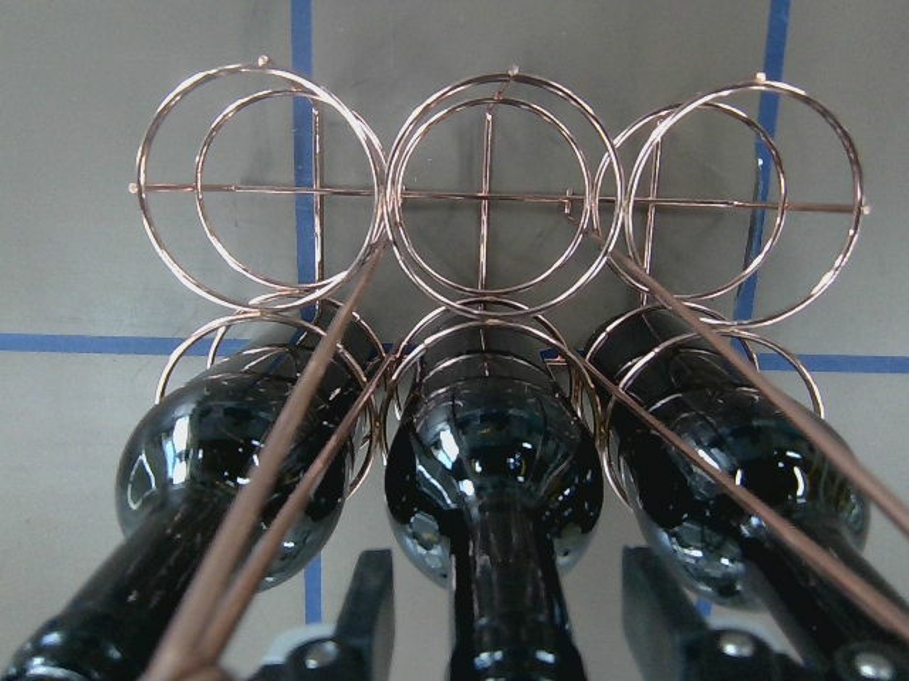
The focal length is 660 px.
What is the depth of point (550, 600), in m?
0.139
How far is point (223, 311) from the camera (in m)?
0.359
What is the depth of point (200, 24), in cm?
32.5
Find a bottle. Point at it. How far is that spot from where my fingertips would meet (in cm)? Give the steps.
Where the fingertips would meet: pixel (507, 582), depth ≈ 16.0 cm
Bottle: pixel (493, 475), depth ≈ 18.3 cm
Forward = object depth - fingertip depth = 18.3 - 16.0 = 2.3 cm
Right of the fingertips ≈ -0.2 cm
Down from the fingertips ≈ -2.1 cm
Total distance = √(forward² + right² + down²) = √(2.3² + (-0.2)² + (-2.1)²) = 3.1 cm
